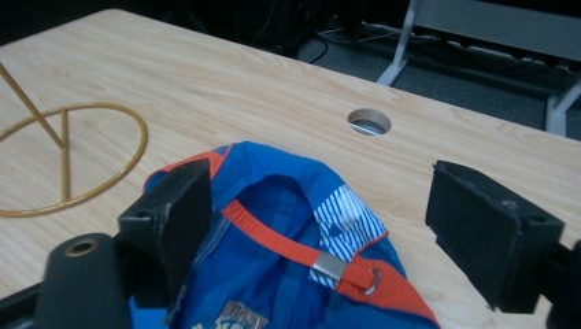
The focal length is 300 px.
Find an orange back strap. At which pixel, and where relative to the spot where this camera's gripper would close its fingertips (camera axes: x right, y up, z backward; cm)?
(274, 237), offset (-2.0, -4.7, -10.5)

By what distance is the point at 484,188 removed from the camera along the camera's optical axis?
0.077m

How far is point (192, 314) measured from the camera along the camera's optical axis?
195 mm

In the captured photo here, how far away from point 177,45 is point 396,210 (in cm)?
41.3

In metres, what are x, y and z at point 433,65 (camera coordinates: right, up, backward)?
(0.816, 0.562, -1.682)

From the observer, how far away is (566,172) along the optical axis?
0.296 m

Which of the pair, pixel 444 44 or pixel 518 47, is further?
pixel 444 44

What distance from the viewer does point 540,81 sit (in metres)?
1.577

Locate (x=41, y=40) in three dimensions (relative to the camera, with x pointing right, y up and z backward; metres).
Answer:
(-0.401, 0.200, -0.478)

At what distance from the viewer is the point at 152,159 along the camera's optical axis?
0.979 feet

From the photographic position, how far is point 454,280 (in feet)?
0.716

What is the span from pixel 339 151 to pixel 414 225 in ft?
0.341

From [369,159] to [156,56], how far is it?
13.87 inches

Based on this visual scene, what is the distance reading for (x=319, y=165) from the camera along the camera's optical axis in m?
0.228

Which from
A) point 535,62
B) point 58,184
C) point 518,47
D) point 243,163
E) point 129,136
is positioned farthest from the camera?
point 535,62

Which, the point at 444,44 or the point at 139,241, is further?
the point at 444,44

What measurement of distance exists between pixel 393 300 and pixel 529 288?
127 mm

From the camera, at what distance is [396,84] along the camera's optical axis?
152.8cm
